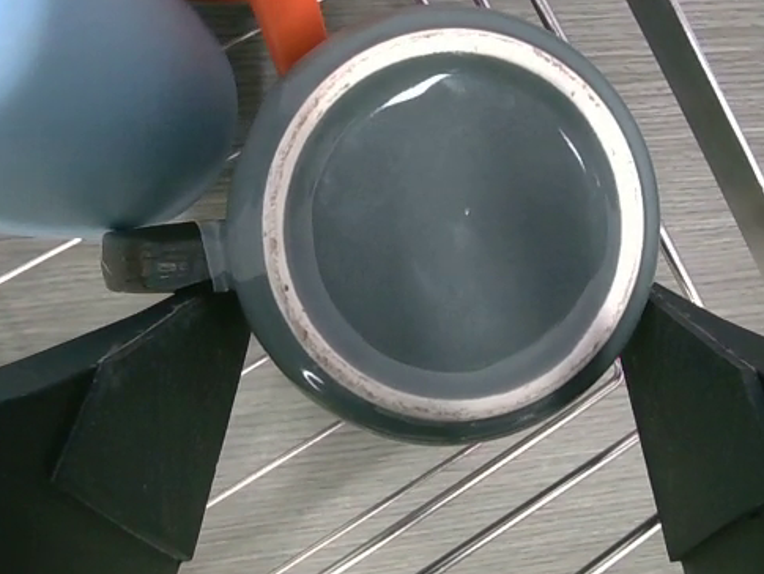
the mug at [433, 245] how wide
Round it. 8 centimeters
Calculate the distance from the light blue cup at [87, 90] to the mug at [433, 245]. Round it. 6 centimeters
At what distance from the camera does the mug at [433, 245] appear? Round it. 11 centimeters
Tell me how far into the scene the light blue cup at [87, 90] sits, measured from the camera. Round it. 9 centimeters
